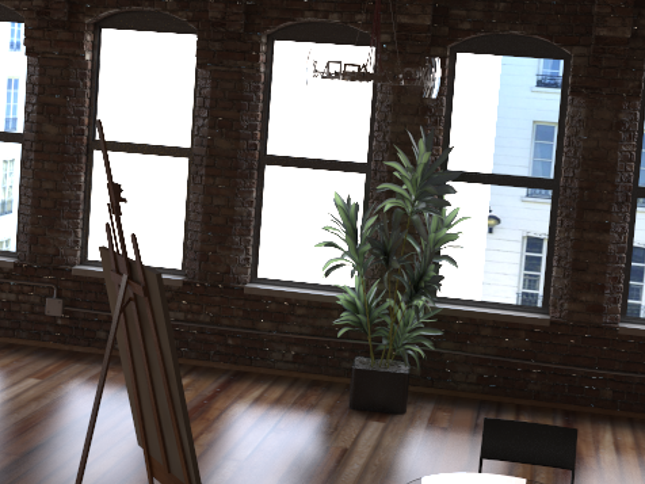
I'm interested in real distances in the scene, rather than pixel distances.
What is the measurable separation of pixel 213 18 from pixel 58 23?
132 centimetres

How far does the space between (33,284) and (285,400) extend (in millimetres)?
2499

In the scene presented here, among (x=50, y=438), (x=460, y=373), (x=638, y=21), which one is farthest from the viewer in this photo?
(x=460, y=373)

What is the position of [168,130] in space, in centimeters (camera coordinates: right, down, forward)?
(-127, -92, 984)

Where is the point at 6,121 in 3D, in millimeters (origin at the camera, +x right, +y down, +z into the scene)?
(-2673, -1020, 10094)

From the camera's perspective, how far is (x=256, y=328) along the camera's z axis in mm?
9688

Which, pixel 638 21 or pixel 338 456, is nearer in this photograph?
pixel 338 456

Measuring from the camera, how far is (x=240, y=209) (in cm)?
963

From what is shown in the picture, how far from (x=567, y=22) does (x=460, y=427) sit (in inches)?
122

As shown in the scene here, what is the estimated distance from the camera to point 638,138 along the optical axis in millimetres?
9123

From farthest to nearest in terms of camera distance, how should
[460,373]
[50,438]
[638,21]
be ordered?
[460,373] > [638,21] > [50,438]

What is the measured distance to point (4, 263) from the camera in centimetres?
1003

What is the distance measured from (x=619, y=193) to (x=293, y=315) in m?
2.71

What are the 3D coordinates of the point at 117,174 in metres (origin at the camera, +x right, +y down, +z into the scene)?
(-1.70, -0.56, 9.94)

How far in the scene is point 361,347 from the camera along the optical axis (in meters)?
9.55

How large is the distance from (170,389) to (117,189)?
847 millimetres

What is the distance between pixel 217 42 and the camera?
31.0 ft

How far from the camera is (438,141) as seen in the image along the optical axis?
931 centimetres

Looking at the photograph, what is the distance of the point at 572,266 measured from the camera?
917cm

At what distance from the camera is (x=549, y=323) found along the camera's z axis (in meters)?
9.25

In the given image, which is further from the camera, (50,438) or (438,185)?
(438,185)

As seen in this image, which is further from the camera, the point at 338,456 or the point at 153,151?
the point at 153,151

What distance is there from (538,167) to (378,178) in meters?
1.25
